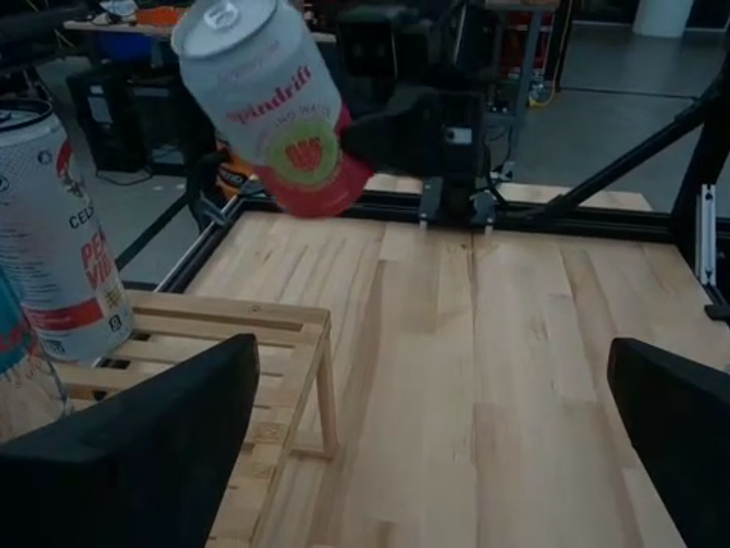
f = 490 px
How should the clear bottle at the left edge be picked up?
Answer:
Grip it gently around its sides and lift it straight up so it doesn't knock anything beside it.
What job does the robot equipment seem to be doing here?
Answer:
It seems to be moving drinks, with a black gripper holding a Spindrift can above the table.
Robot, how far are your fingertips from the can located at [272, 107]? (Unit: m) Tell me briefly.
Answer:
Distance from the claw tips to the can located at [272, 107] is estimated at 0.184m.
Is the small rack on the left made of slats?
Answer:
Yes, wooden slats.
